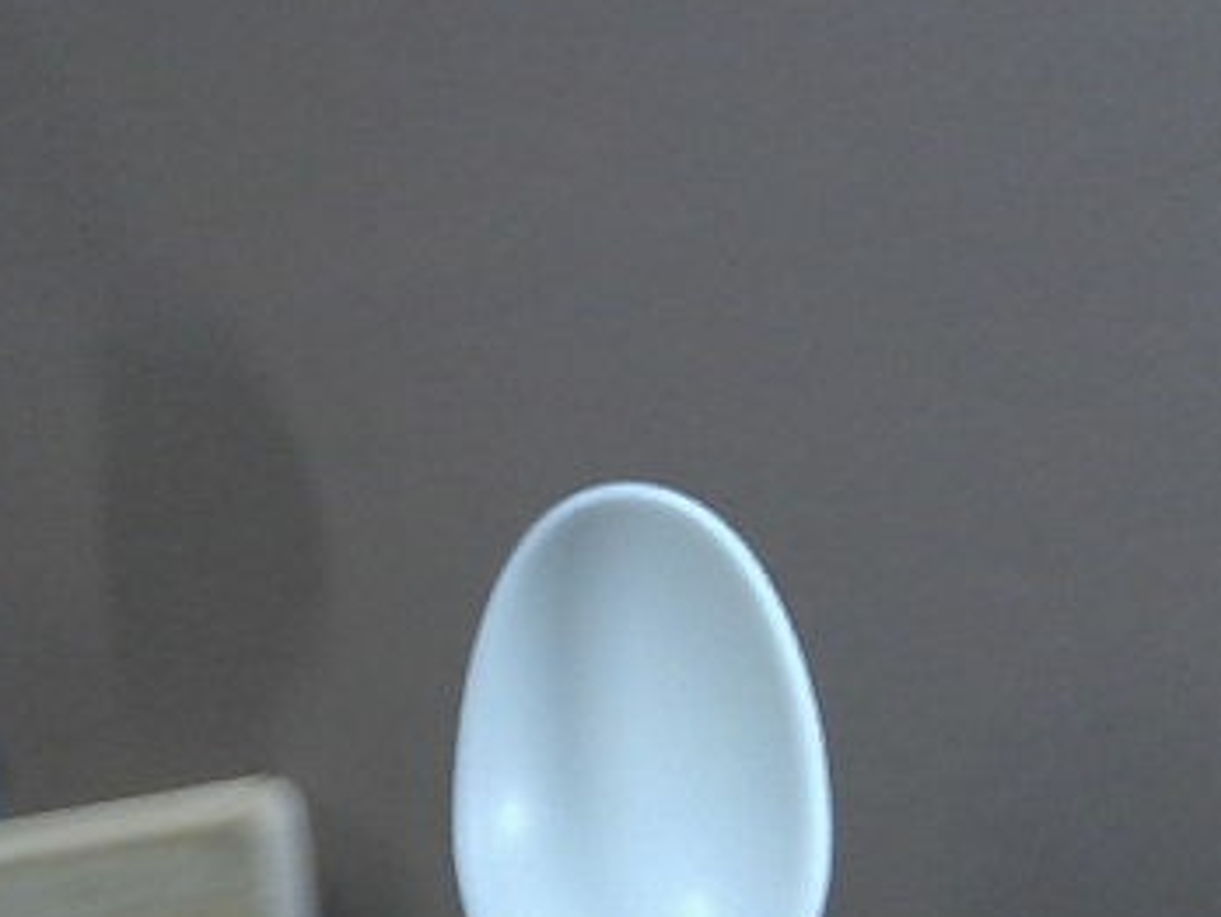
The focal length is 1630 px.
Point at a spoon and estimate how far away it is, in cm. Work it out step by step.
Position in the image: (638, 750)
Endpoints: (460, 892), (823, 892)
Span in the image = 823 - 460 = 363 px
Real span ≈ 3.5 cm
Depth = focal length × real span / span in the image = 1630 × 3.5 / 363 = 15.7 cm
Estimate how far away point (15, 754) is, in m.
0.21
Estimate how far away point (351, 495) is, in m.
0.21
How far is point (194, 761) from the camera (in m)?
0.21
